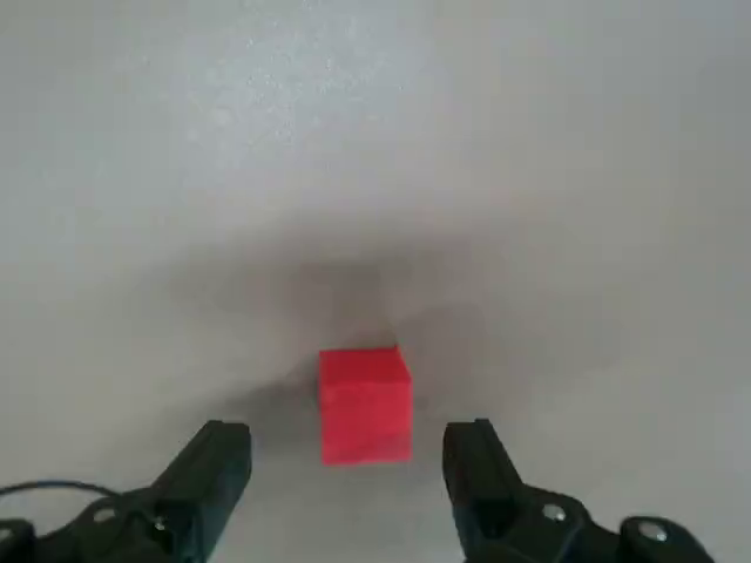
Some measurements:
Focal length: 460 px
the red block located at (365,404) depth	167 mm
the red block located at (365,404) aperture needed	34 mm
